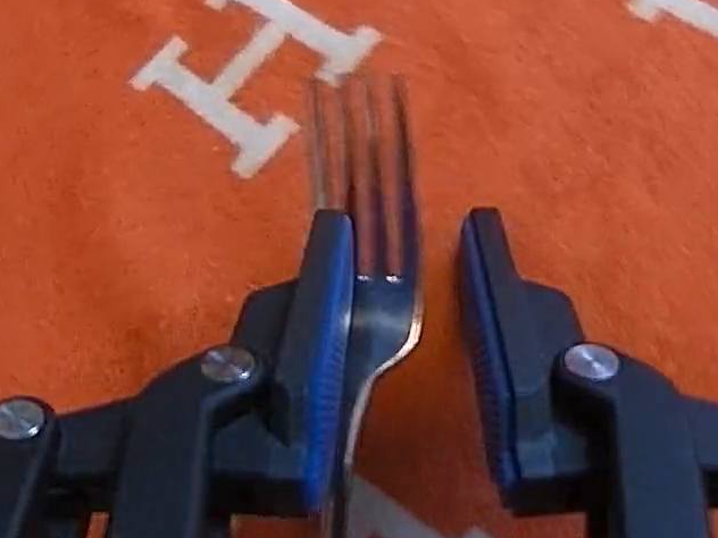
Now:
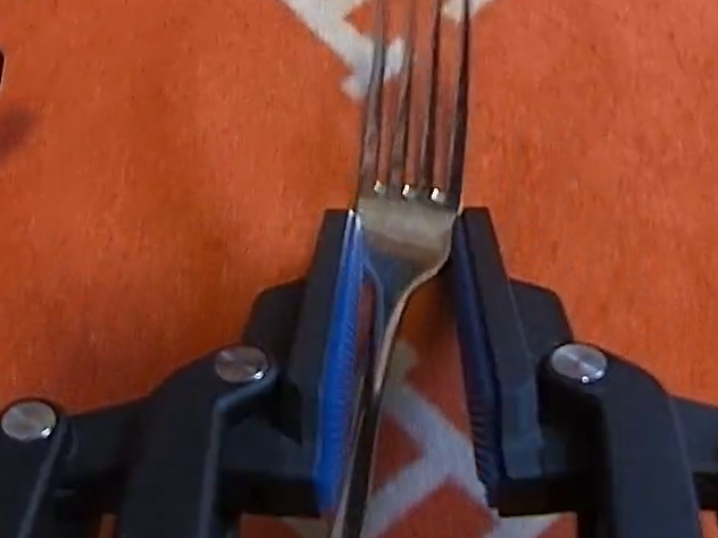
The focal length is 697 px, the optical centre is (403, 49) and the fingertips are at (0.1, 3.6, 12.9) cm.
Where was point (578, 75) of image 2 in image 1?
[458, 116]
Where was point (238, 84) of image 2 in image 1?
[139, 179]
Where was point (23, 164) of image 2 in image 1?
out of view
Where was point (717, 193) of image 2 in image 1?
[618, 213]
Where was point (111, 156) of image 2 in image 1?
[41, 262]
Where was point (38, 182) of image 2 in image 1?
out of view
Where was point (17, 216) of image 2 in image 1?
out of view
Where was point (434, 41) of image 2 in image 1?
[312, 108]
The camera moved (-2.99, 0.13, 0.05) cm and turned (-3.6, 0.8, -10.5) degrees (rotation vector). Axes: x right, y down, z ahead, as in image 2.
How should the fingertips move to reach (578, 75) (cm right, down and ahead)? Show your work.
Same point in image 1: (458, 116)
Lens distortion: small
Corrected for the turn = (458, 116) rotated by (3.6, -0.8, 10.5) degrees = (439, 80)
Parallax in x = 439 - 578 = -139 px
Pixels from centre = 439 - 403 = 36 px
Depth = (focal length * move right - pixels from centre * move ahead) / parallax = (697 * (-2.99) - 36 * 0.05) / (-139) = (-2084.03 - 1.8) / (-139) = -2085.83 / (-139) = 15.0 cm
Right of the camera = (x - centre x) * depth / focal length = (578 - 403) * 15.0 / 697 = 3.8 cm
Down from the camera = (y - centre y) * depth / focal length = (75 - 49) * 15.0 / 697 = 0.6 cm
From the fingertips = (right, down, depth) - fingertips = (3.8, 0.6, 15.0) - (0.1, 3.6, 12.9) = (3.7, -3.0, 2.1) cm
Would closing now pinch that exact spot? no
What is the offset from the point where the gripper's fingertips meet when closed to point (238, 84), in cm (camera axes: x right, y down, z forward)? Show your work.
Same point in image 1: (139, 179)
Lens distortion: too large to triangulate
Depth by eye: about 15.0 cm
Right of the camera = (x - centre x) * depth / focal length = (238 - 403) * 15.0 / 697 = -3.6 cm
Down from the camera = (y - centre y) * depth / focal length = (84 - 49) * 15.0 / 697 = 0.8 cm
From the fingertips = (right, down, depth) - fingertips = (-3.6, 0.8, 15.0) - (0.1, 3.6, 12.9) = (-3.7, -2.8, 2.1) cm
Would closing now pinch that exact spot? no
